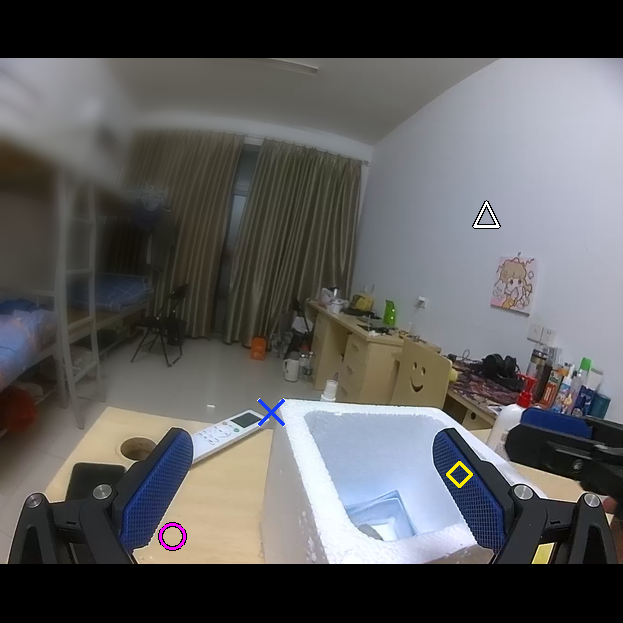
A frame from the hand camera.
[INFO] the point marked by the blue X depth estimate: 200 cm
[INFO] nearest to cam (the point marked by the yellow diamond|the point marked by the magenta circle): The point marked by the yellow diamond
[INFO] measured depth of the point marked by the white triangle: 153 cm
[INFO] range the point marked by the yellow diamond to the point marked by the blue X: 207 cm
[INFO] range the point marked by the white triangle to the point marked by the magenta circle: 202 cm
